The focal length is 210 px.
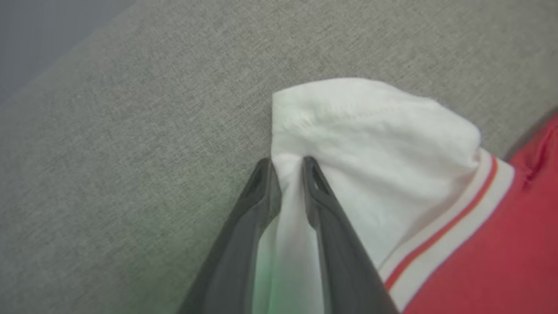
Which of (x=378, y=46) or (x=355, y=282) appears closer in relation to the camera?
(x=355, y=282)

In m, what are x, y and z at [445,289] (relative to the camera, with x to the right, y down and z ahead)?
(0.075, 0.063, 0.090)

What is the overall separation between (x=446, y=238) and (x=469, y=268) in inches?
0.68

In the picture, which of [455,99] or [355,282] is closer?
[355,282]

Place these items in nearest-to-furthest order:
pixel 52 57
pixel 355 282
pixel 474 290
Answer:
pixel 355 282
pixel 474 290
pixel 52 57

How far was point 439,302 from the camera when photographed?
0.292ft

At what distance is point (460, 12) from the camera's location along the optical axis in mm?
107

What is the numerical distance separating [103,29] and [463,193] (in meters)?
0.208

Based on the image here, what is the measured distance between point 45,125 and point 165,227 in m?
0.088

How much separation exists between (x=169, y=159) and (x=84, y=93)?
0.063 meters

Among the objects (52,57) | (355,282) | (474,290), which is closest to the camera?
(355,282)

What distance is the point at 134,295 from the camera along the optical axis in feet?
0.290

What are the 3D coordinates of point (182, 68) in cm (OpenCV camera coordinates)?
(-4.9, -4.1, 10.7)

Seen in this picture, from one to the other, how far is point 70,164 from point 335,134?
0.129 metres

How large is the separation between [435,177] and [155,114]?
13.5cm

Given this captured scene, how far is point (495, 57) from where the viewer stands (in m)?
0.102

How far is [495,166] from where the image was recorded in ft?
0.302

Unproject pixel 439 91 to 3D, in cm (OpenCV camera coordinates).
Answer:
(7.8, -2.8, 10.0)

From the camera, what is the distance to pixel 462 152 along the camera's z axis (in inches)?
3.54

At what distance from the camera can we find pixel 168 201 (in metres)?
0.094

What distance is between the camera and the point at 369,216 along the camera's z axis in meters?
0.097

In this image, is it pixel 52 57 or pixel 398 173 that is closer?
pixel 398 173

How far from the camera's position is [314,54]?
0.344 feet
